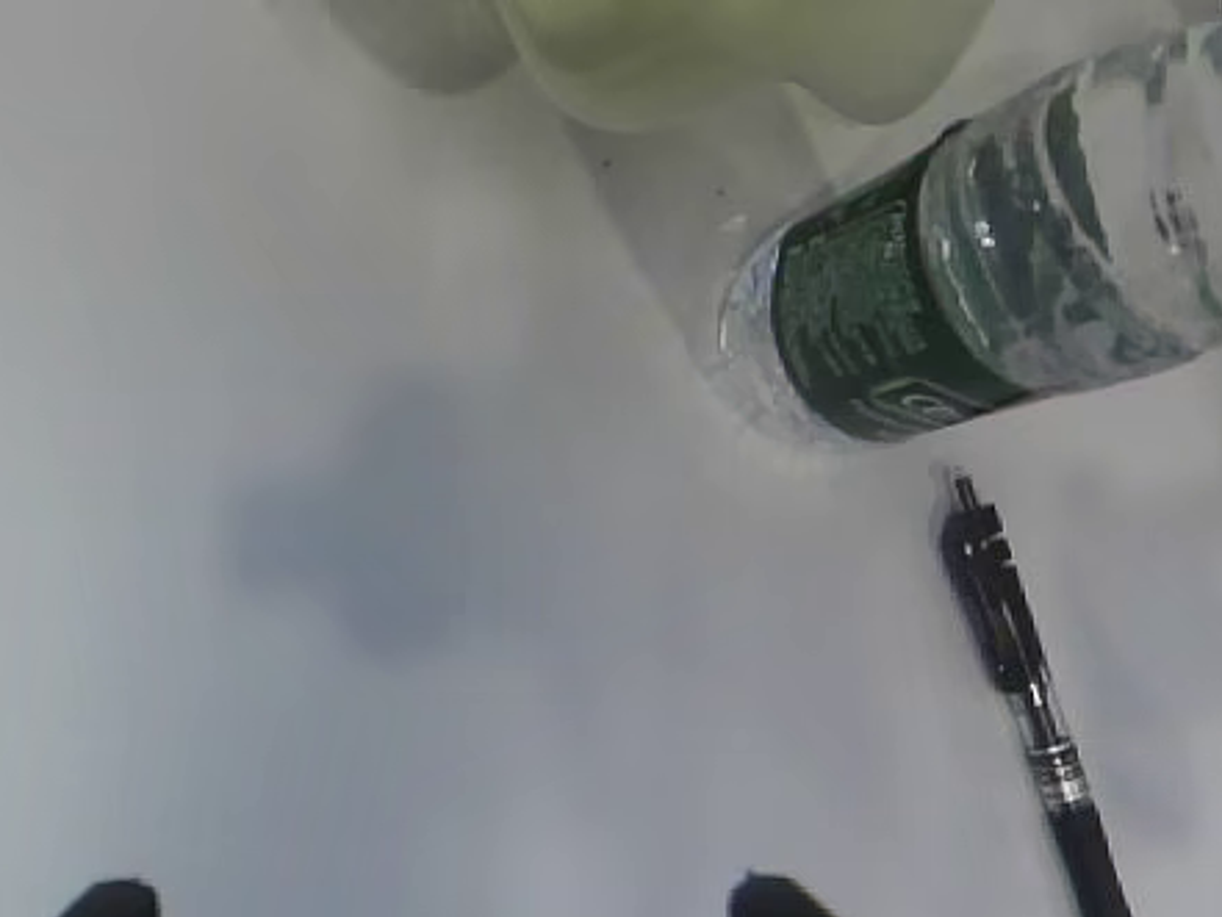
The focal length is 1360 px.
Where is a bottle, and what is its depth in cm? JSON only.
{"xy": [1098, 228], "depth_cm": 24.3}
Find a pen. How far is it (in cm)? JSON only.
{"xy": [976, 552], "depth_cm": 36.1}
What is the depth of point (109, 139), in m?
0.299
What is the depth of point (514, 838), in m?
0.320
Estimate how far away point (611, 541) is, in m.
0.333
